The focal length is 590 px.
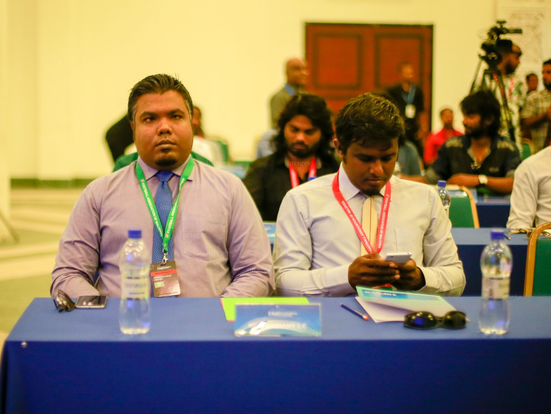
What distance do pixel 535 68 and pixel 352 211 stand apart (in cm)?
956

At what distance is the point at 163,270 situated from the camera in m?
1.86

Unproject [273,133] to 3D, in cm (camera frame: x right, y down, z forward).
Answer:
(-1, -50, 397)

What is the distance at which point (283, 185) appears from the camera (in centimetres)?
309

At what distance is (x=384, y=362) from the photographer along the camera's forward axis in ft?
4.21

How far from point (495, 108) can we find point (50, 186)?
28.7ft

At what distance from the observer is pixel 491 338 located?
4.26 feet

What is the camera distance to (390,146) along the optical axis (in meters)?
1.88

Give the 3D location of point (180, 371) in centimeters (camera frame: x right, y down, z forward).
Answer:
(-20, 35, 125)

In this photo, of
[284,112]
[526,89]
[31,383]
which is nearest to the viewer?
[31,383]

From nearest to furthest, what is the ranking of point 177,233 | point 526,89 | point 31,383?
point 31,383 < point 177,233 < point 526,89

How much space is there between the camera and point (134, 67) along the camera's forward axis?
10.5 meters

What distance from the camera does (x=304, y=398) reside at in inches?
50.7

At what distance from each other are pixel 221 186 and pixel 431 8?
379 inches

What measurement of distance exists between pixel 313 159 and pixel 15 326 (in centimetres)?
201

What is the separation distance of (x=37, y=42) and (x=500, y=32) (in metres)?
7.95

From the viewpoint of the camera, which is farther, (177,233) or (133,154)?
(133,154)

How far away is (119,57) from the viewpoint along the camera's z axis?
1045cm

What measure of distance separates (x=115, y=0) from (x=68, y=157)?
2928 mm

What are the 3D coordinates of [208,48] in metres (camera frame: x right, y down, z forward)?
(-1.20, -2.81, 10.40)

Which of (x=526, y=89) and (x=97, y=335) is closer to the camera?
(x=97, y=335)

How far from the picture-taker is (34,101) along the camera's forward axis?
10588 millimetres

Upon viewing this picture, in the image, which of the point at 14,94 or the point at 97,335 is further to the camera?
the point at 14,94
